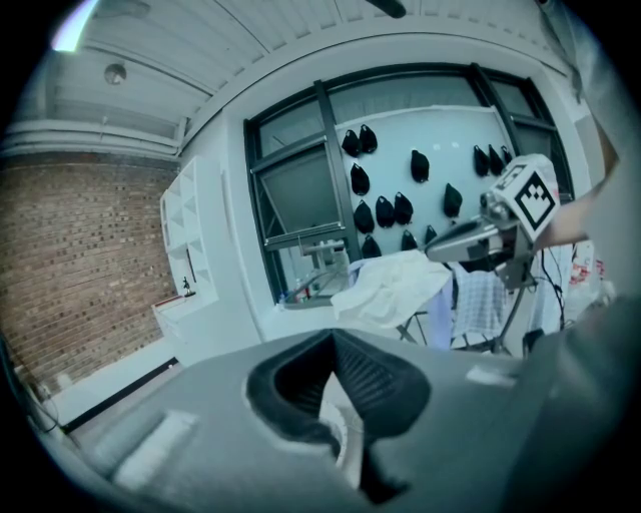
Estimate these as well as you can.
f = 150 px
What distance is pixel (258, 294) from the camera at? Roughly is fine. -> 1.3 m
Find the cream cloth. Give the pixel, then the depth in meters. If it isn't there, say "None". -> (392, 285), 0.4 m
